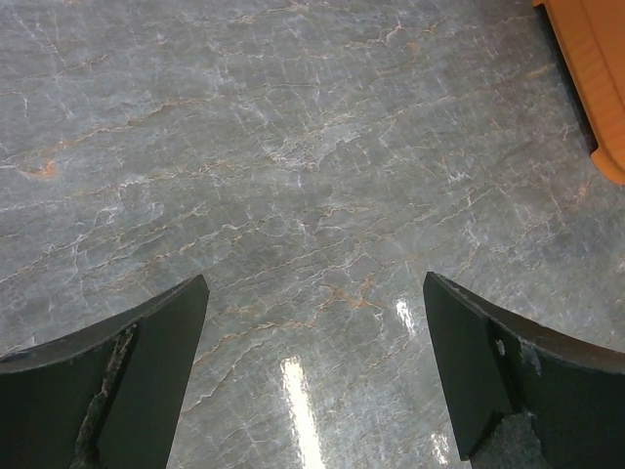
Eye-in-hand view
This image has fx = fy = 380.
- Could you check if the point at 157,35 is closer to the camera than 20 inches?
- Yes
- Does the point at 392,267 appear deeper in the image than the point at 52,273?
- Yes
- camera to the point at 424,71 distance pls
- Roughly 17.1 inches.
- Which of these is closer to the viewer: the point at 469,258 or the point at 258,191?
- The point at 258,191 sits closer.
- The point at 52,273 to the point at 14,293, how far?
- Approximately 0.9 inches.
- How far is the point at 258,191 to the point at 469,258?
- About 8.7 inches apart.
